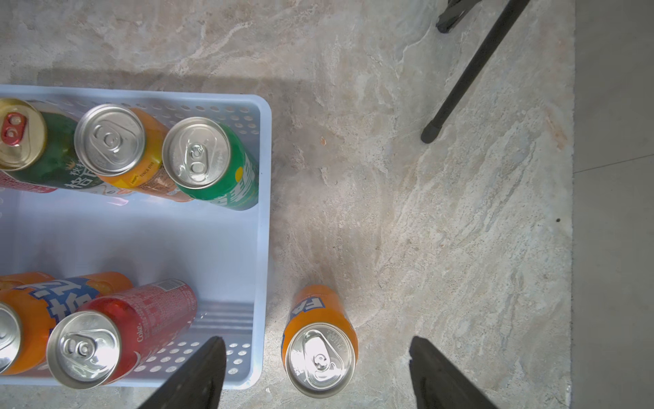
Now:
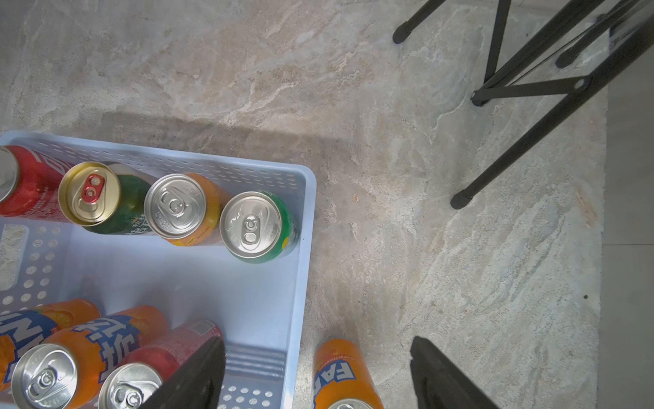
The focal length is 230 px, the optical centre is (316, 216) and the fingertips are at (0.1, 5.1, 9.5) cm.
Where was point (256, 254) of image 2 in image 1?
[205, 185]
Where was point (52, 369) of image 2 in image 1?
out of view
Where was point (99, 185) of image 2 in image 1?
[20, 124]
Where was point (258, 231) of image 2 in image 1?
[205, 160]
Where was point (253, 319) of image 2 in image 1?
[224, 275]
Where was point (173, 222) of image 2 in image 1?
[110, 158]
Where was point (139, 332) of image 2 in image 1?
[98, 293]
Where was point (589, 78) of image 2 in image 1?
out of view
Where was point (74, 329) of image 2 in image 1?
[16, 287]
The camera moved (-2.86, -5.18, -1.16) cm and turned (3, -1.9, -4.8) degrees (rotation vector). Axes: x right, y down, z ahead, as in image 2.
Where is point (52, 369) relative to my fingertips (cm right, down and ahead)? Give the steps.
In image 1: out of view, so can't triangulate
Estimated depth ≈ 19.2 cm
Right of the camera ≈ -22.3 cm
Down from the camera ≈ 12.0 cm
From the fingertips = (right, down, depth) − fingertips = (-22.3, 12.0, 19.2) − (0.1, 5.1, 9.5) = (-22.4, 6.9, 9.7) cm
Is that point where the fingertips would close? no
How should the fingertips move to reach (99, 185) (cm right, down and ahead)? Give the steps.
In image 1: (20, 124)
Lens distortion: small
With the camera's turn undone = (20, 124) rotated by (-3, 1.9, 4.8) degrees = (53, 119)
Disparity in y = 119 − 185 = -66 px
Pixels from centre = 119 − 216 = -97 px
Depth = (focal length × move down − pixels from centre × move ahead) / disparity = (230 × (-5.18) − (-97) × (-1.16)) / (-66) = (-1191.4 − 112.52) / (-66) = -1303.92 / (-66) = 19.8 cm
Right of the camera = (x − centre x) × depth / focal length = (99 − 316) × 19.8 / 230 = -18.7 cm
Down from the camera = (y − centre y) × depth / focal length = (185 − 216) × 19.8 / 230 = -2.7 cm
From the fingertips = (right, down, depth) − fingertips = (-18.7, -2.7, 19.8) − (0.1, 5.1, 9.5) = (-18.8, -7.8, 10.3) cm
Is that point where the fingertips would close? no
